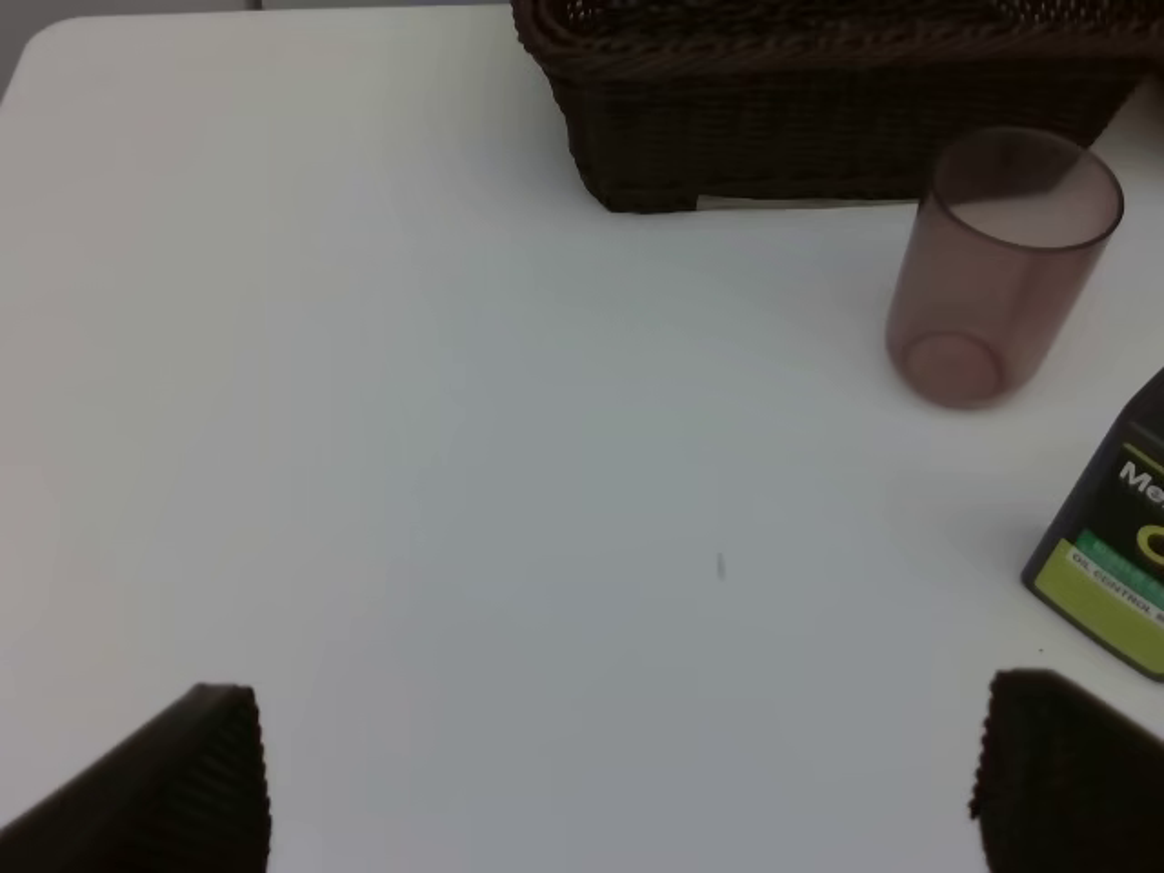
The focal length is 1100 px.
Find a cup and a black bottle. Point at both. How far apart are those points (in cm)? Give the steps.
Cup: at (999, 268), depth ≈ 41.1 cm
Black bottle: at (1113, 555), depth ≈ 37.3 cm
Difference across the image ≈ 10.4 cm
Depth difference = 41.1 - 37.3 = 3.8 cm
Total distance = √(difference across the image² + depth difference²) = √(10.4² + 3.8²) = 11.1 cm
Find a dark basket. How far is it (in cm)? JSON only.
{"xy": [819, 111], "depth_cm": 50.5}
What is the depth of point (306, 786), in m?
0.37
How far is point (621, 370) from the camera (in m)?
0.50
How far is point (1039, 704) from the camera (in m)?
0.10
